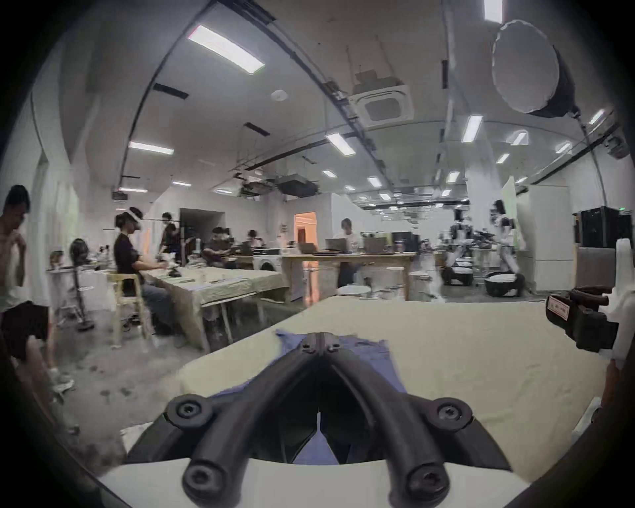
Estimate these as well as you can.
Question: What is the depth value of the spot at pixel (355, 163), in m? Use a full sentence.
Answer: The camera is separated from the spot at pixel (355, 163) by 8.057 meters.

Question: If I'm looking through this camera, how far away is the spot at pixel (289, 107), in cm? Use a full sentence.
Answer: The distance between the lens and the spot at pixel (289, 107) is 444.0 centimeters.

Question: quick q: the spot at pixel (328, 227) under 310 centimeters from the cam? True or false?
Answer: false

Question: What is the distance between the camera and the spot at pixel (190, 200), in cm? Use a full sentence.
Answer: The spot at pixel (190, 200) lies at roughly 539.2 centimeters from the camera.

